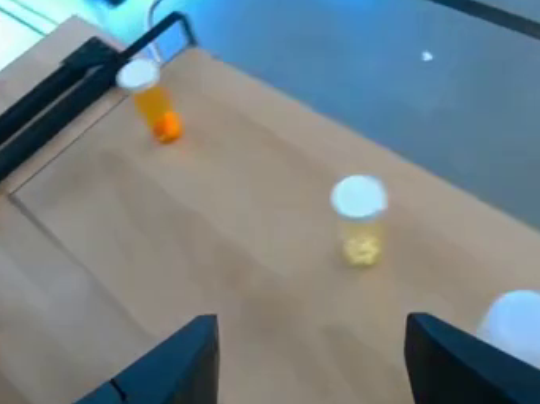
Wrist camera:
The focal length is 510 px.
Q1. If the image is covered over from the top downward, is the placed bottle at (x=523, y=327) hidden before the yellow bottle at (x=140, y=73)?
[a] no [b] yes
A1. [a] no

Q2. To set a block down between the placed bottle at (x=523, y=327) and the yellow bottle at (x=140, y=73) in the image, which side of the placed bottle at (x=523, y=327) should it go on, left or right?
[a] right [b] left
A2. [b] left

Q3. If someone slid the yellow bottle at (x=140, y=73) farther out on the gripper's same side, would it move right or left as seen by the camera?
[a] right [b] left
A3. [b] left

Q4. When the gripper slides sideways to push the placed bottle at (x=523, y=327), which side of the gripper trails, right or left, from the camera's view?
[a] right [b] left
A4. [b] left

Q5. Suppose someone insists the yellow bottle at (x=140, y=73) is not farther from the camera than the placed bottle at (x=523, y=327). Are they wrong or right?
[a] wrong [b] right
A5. [a] wrong

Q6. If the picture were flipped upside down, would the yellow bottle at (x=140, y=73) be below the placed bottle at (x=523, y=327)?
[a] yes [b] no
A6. [a] yes

